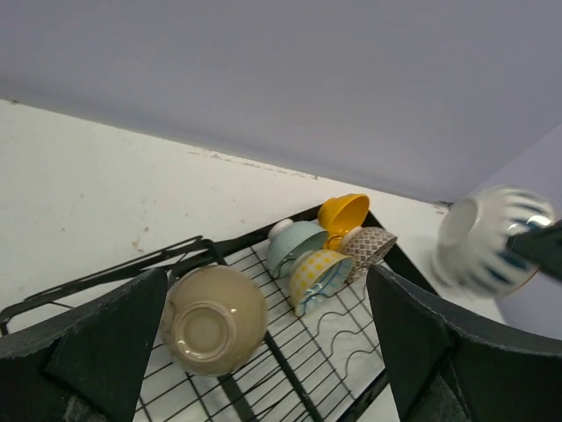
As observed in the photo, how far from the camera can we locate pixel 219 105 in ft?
2.05

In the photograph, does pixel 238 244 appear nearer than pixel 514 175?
Yes

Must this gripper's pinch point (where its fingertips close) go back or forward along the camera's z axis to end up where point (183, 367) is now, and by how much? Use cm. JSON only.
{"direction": "forward", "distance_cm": 16.3}

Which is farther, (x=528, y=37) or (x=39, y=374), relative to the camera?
(x=528, y=37)

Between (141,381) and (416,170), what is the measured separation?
0.85 meters

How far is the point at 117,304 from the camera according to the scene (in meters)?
0.10

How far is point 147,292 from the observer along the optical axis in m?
0.13

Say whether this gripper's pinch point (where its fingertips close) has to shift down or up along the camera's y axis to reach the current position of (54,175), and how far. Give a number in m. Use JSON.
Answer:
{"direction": "up", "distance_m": 0.080}

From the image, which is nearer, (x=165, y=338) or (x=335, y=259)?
(x=165, y=338)

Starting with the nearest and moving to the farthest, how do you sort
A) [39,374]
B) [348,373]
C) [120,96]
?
[39,374], [348,373], [120,96]

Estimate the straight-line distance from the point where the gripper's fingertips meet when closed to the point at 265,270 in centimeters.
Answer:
39.9

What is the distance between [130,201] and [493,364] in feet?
1.78

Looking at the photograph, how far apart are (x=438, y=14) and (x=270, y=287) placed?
1.677 feet

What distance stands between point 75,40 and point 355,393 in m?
0.66

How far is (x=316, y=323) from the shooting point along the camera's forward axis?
0.53m

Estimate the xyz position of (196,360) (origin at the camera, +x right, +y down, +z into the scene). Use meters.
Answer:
(-0.080, 0.130, 0.301)

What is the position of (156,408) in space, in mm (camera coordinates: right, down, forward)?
(-149, 222, 388)

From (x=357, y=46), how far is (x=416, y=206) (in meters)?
0.47

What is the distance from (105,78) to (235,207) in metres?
0.30

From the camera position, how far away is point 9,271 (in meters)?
0.40

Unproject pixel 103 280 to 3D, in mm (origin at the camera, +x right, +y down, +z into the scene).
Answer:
(-180, 65, 333)

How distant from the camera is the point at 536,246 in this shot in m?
0.27

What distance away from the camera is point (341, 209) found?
56.8 cm

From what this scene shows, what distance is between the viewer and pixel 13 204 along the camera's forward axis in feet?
1.46

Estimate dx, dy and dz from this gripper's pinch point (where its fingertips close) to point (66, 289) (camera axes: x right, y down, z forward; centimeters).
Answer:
(-19.0, 4.4, 15.7)

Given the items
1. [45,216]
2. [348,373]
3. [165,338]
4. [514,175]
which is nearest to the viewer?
[165,338]

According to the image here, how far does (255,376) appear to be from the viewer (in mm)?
451
